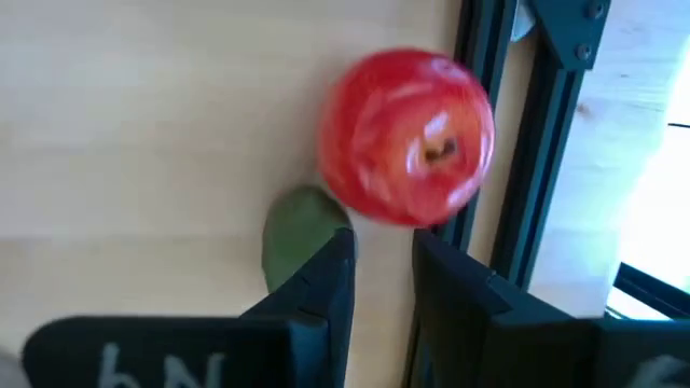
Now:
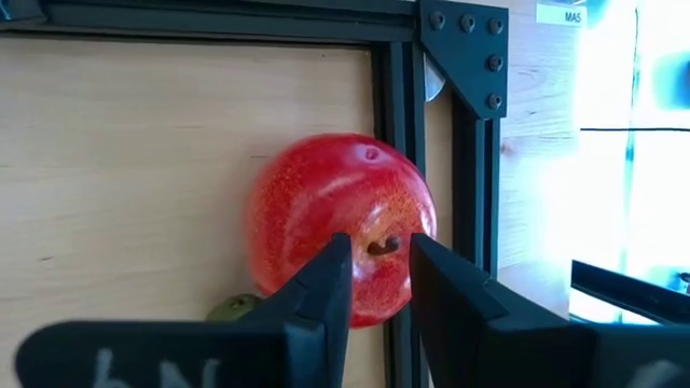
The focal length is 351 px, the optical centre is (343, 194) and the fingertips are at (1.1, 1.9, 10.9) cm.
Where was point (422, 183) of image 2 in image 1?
[489, 109]
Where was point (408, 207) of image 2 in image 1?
[470, 120]
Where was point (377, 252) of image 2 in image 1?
[435, 156]
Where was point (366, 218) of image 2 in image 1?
[429, 124]
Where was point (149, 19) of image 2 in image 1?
out of view
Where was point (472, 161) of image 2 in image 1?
[546, 111]
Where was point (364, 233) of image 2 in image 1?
[425, 137]
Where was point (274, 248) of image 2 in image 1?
[343, 145]
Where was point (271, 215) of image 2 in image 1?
[344, 114]
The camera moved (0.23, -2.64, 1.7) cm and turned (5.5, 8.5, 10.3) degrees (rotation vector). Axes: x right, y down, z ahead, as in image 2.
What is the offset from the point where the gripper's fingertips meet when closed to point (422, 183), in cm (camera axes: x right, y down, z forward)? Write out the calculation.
Same point in image 1: (489, 109)
Lens distortion: small
Corrected for the turn = (489, 109) rotated by (-5.5, -8.5, -10.3) degrees = (416, 128)
Parallax in y = 128 - 183 = -55 px
Pixels from centre = 128 - 194 = -66 px
Depth = (focal length · move down - pixels from centre · move ahead) / parallax = (351 · (-2.64) - (-66) · 1.7) / (-55) = (-926.64 - (-112.2)) / (-55) = -814.44 / (-55) = 14.8 cm
Right of the camera = (x - centre x) · depth / focal length = (422 - 343) · 14.8 / 351 = 3.3 cm
Down from the camera = (y - centre y) · depth / focal length = (183 - 194) · 14.8 / 351 = -0.5 cm
From the fingertips = (right, down, depth) - fingertips = (3.3, -0.5, 14.8) - (1.1, 1.9, 10.9) = (2.2, -2.4, 3.9) cm
Between the fingers? no
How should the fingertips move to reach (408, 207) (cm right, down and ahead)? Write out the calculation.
Same point in image 1: (470, 120)
Lens distortion: small
Corrected for the turn = (470, 120) rotated by (-5.5, -8.5, -10.3) degrees = (401, 141)
Parallax in y = 141 - 207 = -66 px
Pixels from centre = 141 - 194 = -53 px
Depth = (focal length · move down - pixels from centre · move ahead) / parallax = (351 · (-2.64) - (-53) · 1.7) / (-66) = (-926.64 - (-90.1)) / (-66) = -836.54 / (-66) = 12.7 cm
Right of the camera = (x - centre x) · depth / focal length = (408 - 343) · 12.7 / 351 = 2.4 cm
Down from the camera = (y - centre y) · depth / focal length = (207 - 194) · 12.7 / 351 = 0.5 cm
From the fingertips = (right, down, depth) - fingertips = (2.4, 0.5, 12.7) - (1.1, 1.9, 10.9) = (1.3, -1.4, 1.8) cm
Between the fingers? no
